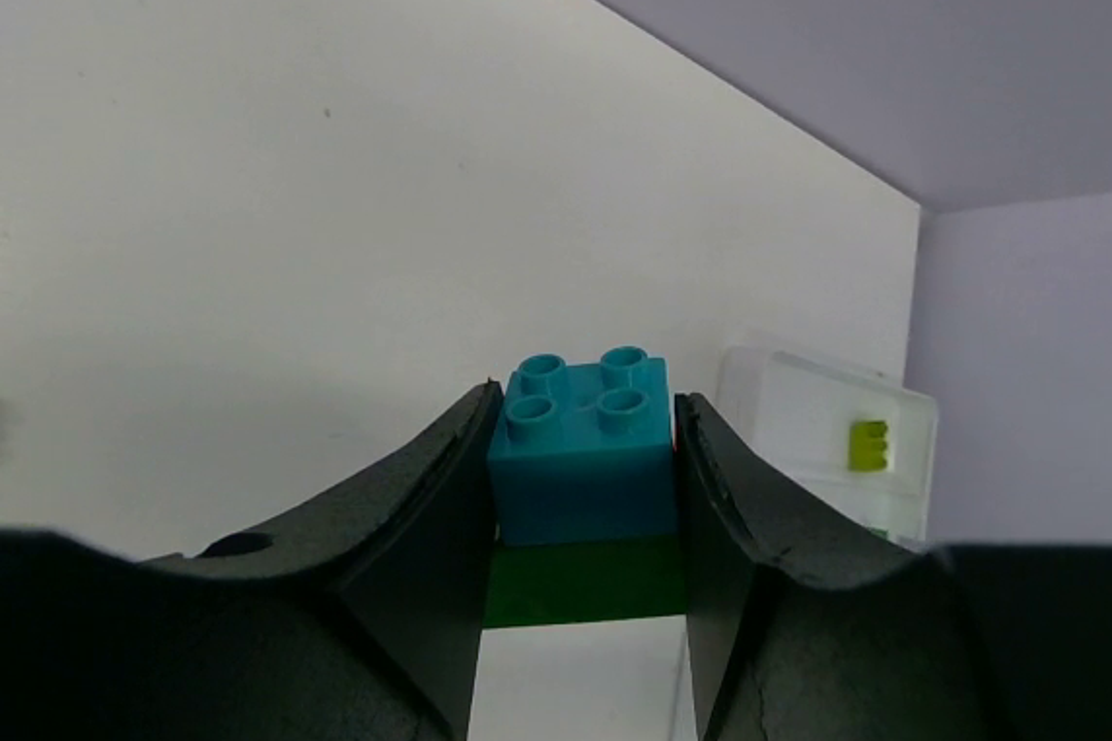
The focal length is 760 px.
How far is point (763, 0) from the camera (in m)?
0.50
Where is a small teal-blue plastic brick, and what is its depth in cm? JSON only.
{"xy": [580, 456], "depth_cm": 12.4}
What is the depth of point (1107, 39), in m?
0.48
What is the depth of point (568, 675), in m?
0.49
